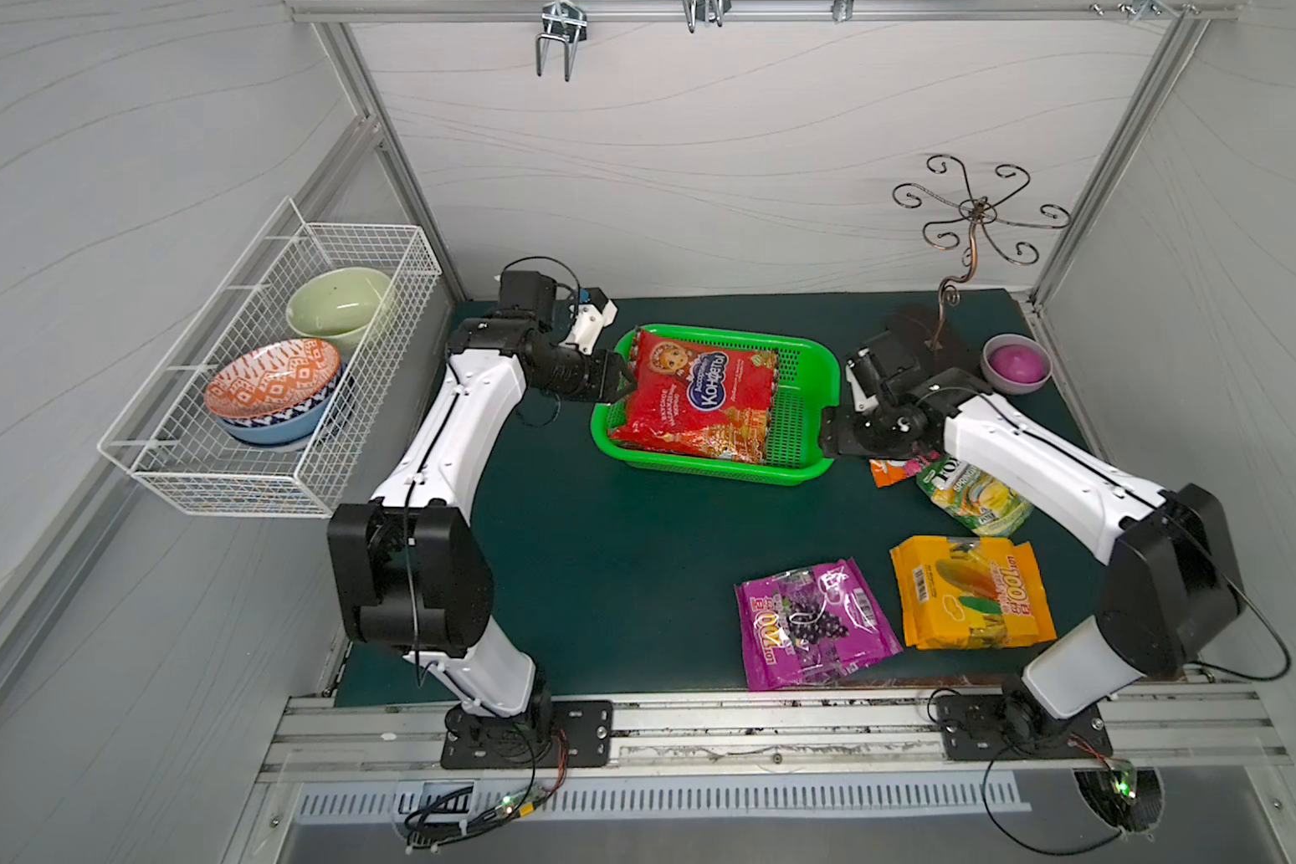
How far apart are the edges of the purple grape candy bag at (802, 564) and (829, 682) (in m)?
0.14
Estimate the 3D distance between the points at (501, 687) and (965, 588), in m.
0.58
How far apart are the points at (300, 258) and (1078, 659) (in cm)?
97.3
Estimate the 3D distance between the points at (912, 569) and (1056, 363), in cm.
57.9
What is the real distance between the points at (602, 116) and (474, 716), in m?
0.83
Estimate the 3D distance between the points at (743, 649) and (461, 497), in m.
0.45
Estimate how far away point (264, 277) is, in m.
0.70
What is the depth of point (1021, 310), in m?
1.24
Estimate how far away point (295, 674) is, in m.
0.79
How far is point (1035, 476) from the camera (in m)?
0.53
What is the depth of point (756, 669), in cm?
77.4
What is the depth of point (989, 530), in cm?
90.4
